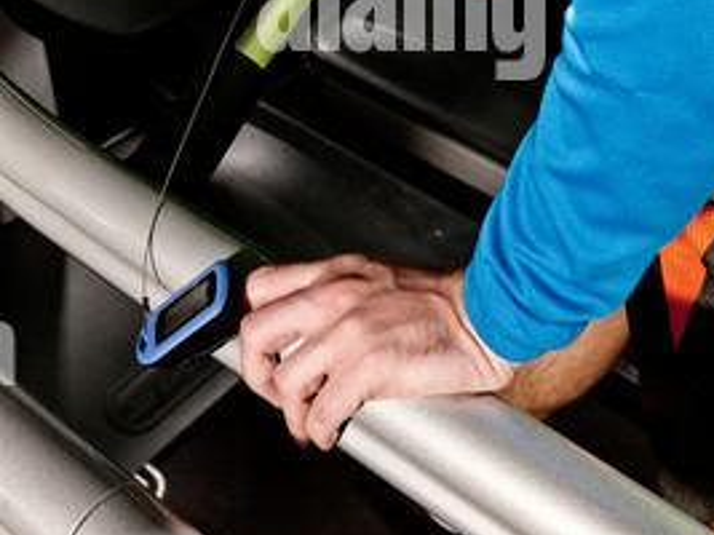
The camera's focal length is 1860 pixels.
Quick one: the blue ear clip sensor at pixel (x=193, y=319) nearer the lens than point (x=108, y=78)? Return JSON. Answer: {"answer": true}
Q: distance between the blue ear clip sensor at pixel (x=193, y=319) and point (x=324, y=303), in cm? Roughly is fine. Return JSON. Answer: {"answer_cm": 6}
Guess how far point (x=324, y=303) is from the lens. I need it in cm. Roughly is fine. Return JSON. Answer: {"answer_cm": 86}
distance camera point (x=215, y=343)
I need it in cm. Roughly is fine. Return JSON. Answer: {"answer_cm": 87}
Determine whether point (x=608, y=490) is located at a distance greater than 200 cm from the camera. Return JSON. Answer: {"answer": false}
